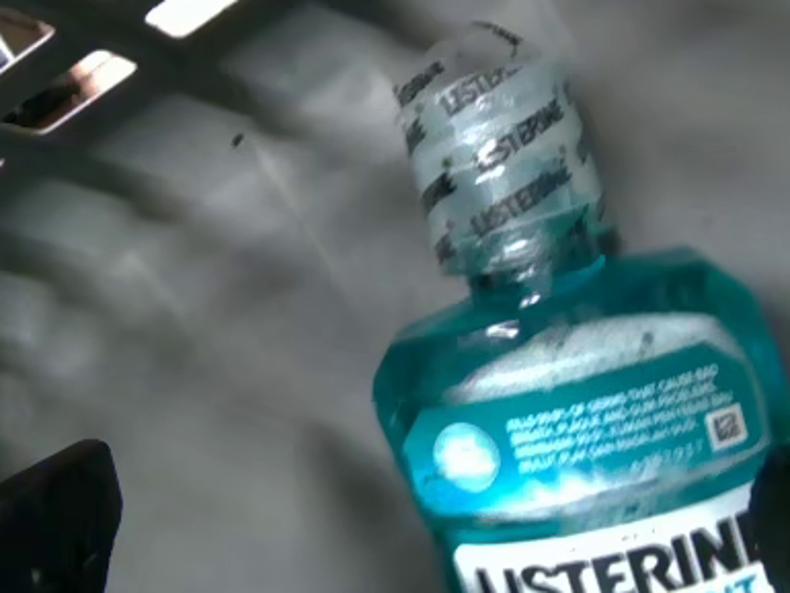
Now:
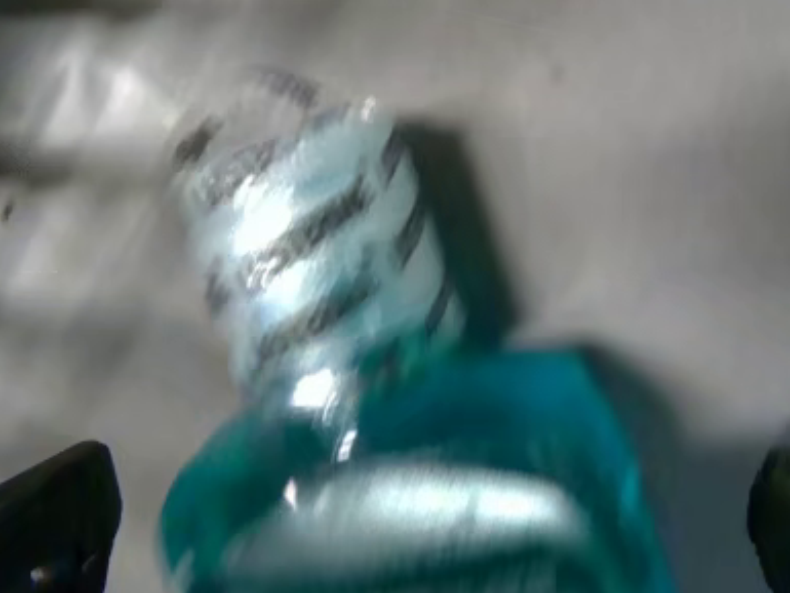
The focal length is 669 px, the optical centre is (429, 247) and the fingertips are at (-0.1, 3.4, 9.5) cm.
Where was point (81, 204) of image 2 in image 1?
[301, 161]
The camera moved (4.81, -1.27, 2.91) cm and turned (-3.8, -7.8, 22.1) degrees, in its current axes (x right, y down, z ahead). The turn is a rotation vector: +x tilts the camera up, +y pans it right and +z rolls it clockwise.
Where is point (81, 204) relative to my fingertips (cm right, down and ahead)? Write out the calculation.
Same point in image 1: (301, 161)
Lens distortion: small
Corrected for the turn = (301, 161) rotated by (3.8, 7.8, -22.1) degrees = (360, 156)
Parallax in x = 360 − 81 = 279 px
Pixels from centre = 360 − 429 = -69 px
Depth = (focal length × move right − pixels from centre × move ahead) / parallax = (669 × 4.81 − (-69) × 2.91) / 279 = (3217.89 − (-200.79)) / 279 = 3418.68 / 279 = 12.3 cm
Right of the camera = (x − centre x) × depth / focal length = (81 − 429) × 12.3 / 669 = -6.4 cm
Down from the camera = (y − centre y) × depth / focal length = (204 − 247) × 12.3 / 669 = -0.8 cm
From the fingertips = (right, down, depth) − fingertips = (-6.4, -0.8, 12.3) − (-0.1, 3.4, 9.5) = (-6.3, -4.2, 2.8) cm
If I closed now, would that point be between the fingertips? no
